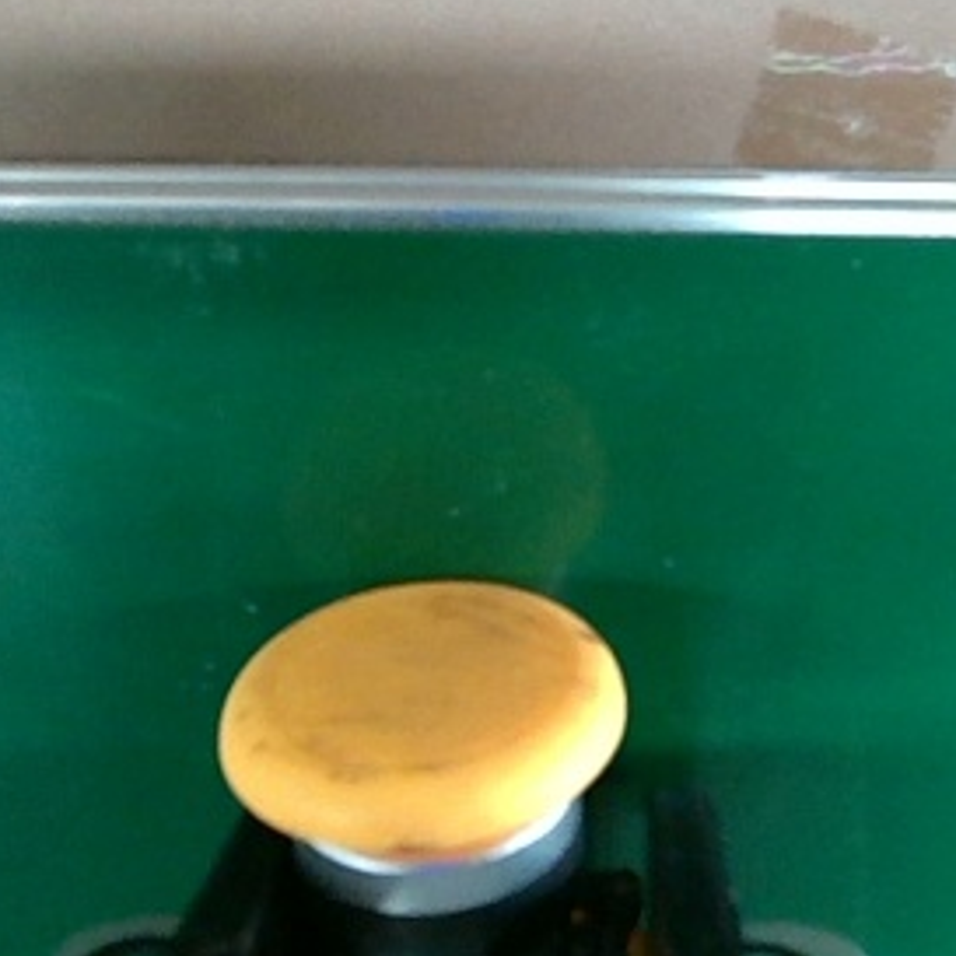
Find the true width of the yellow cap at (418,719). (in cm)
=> about 4.0 cm
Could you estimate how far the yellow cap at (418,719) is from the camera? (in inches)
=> about 5.3 in
